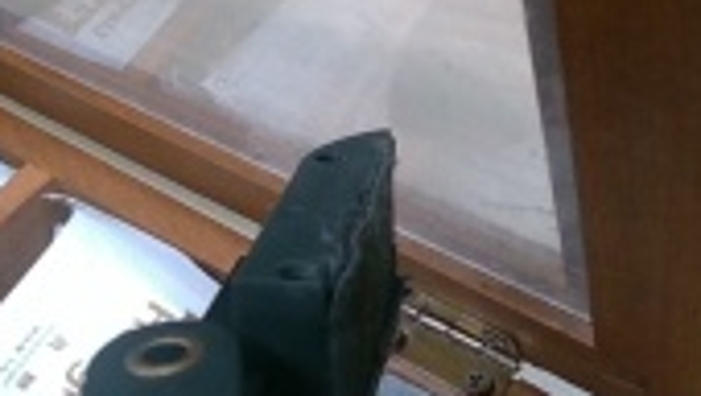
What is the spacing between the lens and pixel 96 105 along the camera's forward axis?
173 mm

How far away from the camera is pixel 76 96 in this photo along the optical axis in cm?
17.6

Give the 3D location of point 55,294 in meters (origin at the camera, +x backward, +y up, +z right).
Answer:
(-0.172, -0.017, -0.052)

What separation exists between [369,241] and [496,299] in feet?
0.14

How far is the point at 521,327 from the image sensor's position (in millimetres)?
123

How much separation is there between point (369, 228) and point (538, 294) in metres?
0.04

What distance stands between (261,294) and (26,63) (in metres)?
0.13

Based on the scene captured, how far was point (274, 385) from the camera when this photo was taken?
0.243ft

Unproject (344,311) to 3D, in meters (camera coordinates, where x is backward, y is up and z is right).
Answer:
(-0.075, -0.009, 0.000)

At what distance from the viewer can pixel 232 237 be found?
15.5cm

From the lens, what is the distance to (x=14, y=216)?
17.4 centimetres

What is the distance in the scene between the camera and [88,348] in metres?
0.16

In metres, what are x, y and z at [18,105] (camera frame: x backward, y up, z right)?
(-0.194, 0.019, -0.066)

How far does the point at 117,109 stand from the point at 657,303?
0.374 ft

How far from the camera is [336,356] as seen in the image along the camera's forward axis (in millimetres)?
73

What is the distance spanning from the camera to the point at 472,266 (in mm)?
125

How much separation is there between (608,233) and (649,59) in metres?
0.03
